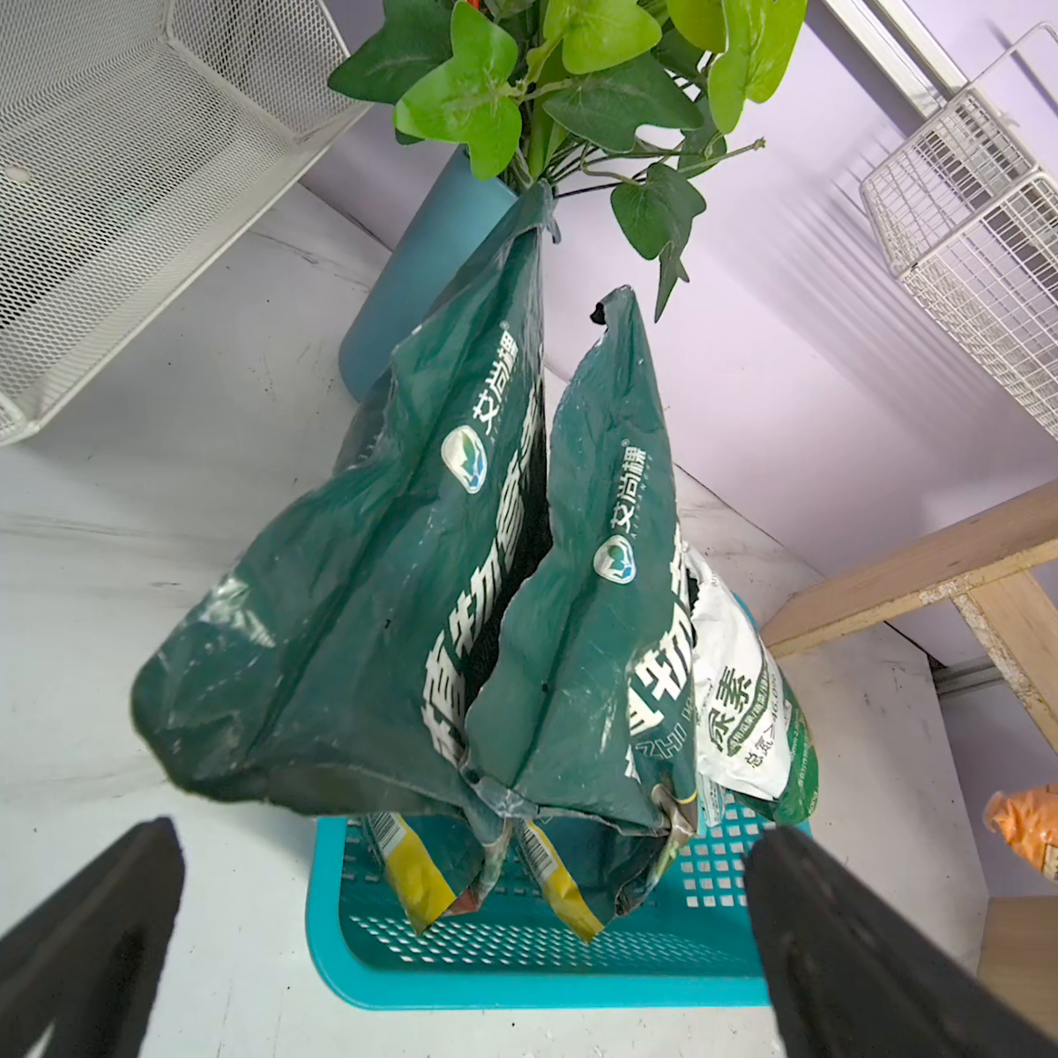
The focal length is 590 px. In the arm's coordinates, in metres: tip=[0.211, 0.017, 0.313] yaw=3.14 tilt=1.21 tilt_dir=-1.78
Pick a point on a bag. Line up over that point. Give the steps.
Bag: at (578, 725)
Going straight down, the gripper lands at: (199, 985)
Gap right in the picture ≈ 0.075 m
Gap up in the picture ≈ 0.058 m
Picture right, in the arm's axes = (cos(yaw), sin(yaw)) = (cos(3.14), sin(3.14)) = (-1.000, 0.002)
Picture up, in the arm's axes = (-sin(yaw), cos(yaw)) = (-0.002, -1.000)
Move = gap right × picture right + gap up × picture up = 0.075 × (-1.000, 0.002) + 0.058 × (-0.002, -1.000) = (-0.075, -0.058) m
New position = tip + move = (0.211, 0.017) + (-0.075, -0.058) = (0.136, -0.041) m
Distance to move = √((-0.075)² + (-0.058)²) = 0.095 m
Lined up already (within 0.02 m)? 0.095 ≥ 0.02, so no
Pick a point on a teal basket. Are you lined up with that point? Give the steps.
Teal basket: at (502, 957)
Going straight down, the gripper lands at: (199, 985)
Gap right in the picture ≈ 0.124 m
Gap up in the picture ≈ 0.009 m
Picture right, in the arm's axes = (cos(yaw), sin(yaw)) = (cos(3.14), sin(3.14)) = (-1.000, 0.002)
Picture up, in the arm's axes = (-sin(yaw), cos(yaw)) = (-0.002, -1.000)
Move = gap right × picture right + gap up × picture up = 0.124 × (-1.000, 0.002) + 0.009 × (-0.002, -1.000) = (-0.124, -0.009) m
New position = tip + move = (0.211, 0.017) + (-0.124, -0.009) = (0.087, 0.008) m
Distance to move = √((-0.124)² + (-0.009)²) = 0.124 m
Lined up (within 0.02 m)? 0.124 ≥ 0.02, so no
